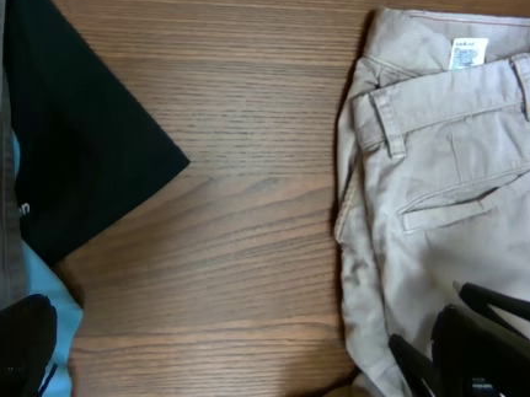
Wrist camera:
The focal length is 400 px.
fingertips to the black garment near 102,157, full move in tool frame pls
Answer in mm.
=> left by 107, then down by 45, then forward by 200
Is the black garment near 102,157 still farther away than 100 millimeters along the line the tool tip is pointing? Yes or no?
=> Yes
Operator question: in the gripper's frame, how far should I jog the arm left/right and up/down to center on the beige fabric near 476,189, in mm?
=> right by 195, then down by 87
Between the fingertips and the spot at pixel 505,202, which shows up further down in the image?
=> The fingertips
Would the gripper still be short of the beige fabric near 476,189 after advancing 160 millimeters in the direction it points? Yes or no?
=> Yes
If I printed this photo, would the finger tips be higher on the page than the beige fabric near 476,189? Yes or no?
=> No
